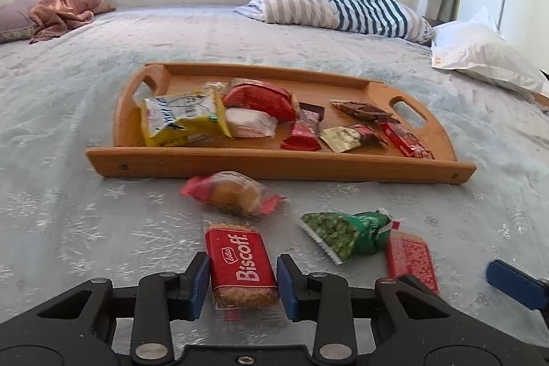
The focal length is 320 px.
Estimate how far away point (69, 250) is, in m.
0.175
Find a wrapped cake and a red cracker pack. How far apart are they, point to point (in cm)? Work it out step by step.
Wrapped cake: at (235, 193), depth ≈ 20.7 cm
Red cracker pack: at (411, 258), depth ≈ 18.3 cm
Difference in the image plane ≈ 12.4 cm
Depth difference = 20.7 - 18.3 = 2.4 cm
Distance = √(difference in the image plane² + depth difference²) = √(12.4² + 2.4²) = 12.6 cm
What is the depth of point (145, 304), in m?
0.081
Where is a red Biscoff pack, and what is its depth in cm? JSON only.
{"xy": [241, 267], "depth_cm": 14.5}
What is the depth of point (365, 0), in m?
1.195
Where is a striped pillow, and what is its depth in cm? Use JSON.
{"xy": [332, 6], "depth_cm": 110.2}
